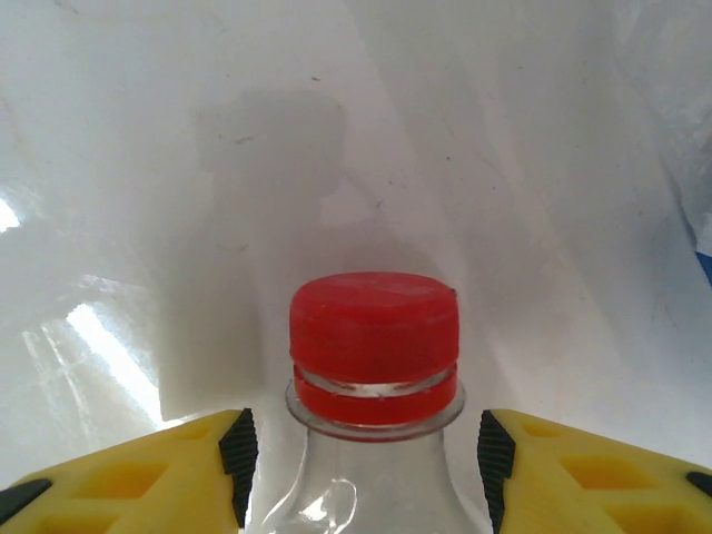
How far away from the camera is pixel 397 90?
0.300ft

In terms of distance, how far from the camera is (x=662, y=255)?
114mm

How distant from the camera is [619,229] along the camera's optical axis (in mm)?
109

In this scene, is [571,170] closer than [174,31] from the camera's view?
No

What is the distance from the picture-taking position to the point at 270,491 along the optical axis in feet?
0.365

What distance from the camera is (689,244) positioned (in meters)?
0.114

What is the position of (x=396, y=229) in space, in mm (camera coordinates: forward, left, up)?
(99, -9, 8)

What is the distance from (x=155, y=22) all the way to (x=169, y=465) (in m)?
0.078

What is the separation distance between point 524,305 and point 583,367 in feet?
0.091

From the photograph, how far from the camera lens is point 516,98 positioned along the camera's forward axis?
0.096m

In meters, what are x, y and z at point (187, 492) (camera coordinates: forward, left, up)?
(0.061, 0.024, -0.032)

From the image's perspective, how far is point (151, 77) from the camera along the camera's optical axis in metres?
0.083

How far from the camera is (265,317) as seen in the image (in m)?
0.099

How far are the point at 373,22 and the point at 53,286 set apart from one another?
0.276ft

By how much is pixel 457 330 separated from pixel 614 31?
75mm

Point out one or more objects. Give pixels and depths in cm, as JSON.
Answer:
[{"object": "red-capped bottle", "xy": [373, 335], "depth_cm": 7.8}]

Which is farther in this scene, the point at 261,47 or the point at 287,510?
the point at 287,510

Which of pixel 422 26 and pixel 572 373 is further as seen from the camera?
pixel 572 373
